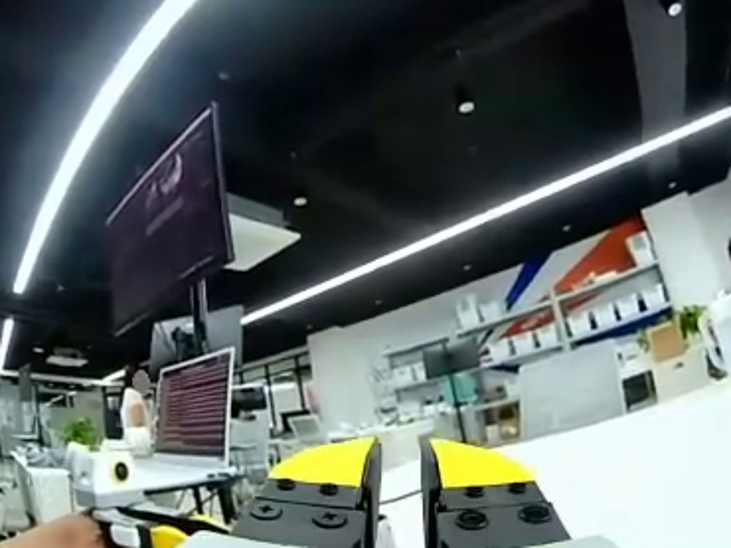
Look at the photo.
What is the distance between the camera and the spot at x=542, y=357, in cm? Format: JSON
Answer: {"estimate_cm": 491.4}
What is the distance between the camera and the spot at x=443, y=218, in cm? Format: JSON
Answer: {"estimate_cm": 447.7}
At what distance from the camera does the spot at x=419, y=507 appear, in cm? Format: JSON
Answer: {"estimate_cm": 66.2}
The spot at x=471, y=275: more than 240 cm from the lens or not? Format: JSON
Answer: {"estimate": true}
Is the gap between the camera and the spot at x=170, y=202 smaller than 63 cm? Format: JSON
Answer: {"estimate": false}
